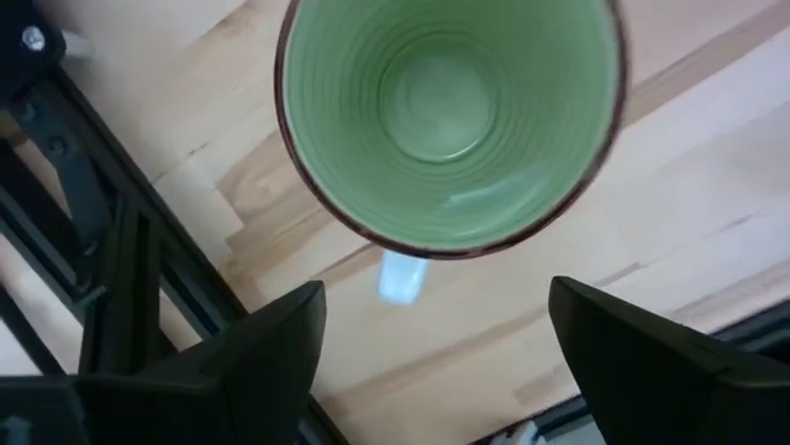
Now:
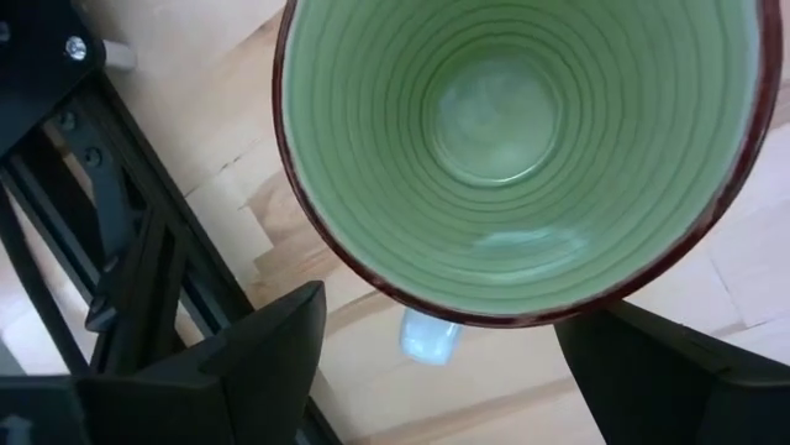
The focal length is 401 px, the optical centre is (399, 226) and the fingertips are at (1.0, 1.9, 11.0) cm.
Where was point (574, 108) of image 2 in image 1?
[505, 96]
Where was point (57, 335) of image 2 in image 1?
[17, 330]
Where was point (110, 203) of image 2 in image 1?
[81, 188]
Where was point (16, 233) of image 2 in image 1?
out of view
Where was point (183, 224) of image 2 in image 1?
[154, 209]
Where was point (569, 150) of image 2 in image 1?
[502, 130]
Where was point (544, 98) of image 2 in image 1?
[481, 86]
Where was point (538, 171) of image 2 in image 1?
[478, 147]
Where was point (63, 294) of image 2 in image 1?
[19, 288]
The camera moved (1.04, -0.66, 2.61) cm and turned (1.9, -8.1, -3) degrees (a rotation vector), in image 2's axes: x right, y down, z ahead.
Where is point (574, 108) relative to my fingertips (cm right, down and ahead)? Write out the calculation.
Match in image 1: (505, 96)
Lens distortion: small
Without the rotation = (505, 96) rotated by (-1.9, 8.1, 3) degrees = (574, 112)
Parallax in y = 112 − 108 = 4 px, too small to triangulate
Estimated depth ≈ 12.3 cm
Right of the camera = (x − centre x) × depth / focal length = (574 − 399) × 12.3 / 401 = 5.4 cm
Down from the camera = (y − centre y) × depth / focal length = (108 − 226) × 12.3 / 401 = -3.6 cm
Offset = (right, down, depth) − fingertips = (5.4, -3.6, 12.3) − (1.0, 1.9, 11.0) = (4.4, -5.5, 1.3) cm
If I closed now, would that point be between the fingertips? no
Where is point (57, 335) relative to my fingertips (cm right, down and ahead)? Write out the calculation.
Match in image 1: (17, 330)
Lens distortion: small
Without the rotation = (17, 330) rotated by (-1.9, 8.1, 3) degrees = (106, 315)
Parallax in x = 106 − 57 = 49 px
Pixels from centre = 106 − 399 = -293 px
Depth = (focal length × move right − pixels from centre × move ahead) / parallax = (401 × 1.04 − (-293) × 2.61) / 49 = (417.04 − (-764.73)) / 49 = 1181.77 / 49 = 24.1 cm
Right of the camera ≈ -20.8 cm
Down from the camera ≈ 6.6 cm
Offset = (right, down, depth) − fingertips = (-20.8, 6.6, 24.1) − (1.0, 1.9, 11.0) = (-21.8, 4.7, 13.1) cm
If I closed now, would that point be between the fingertips? no
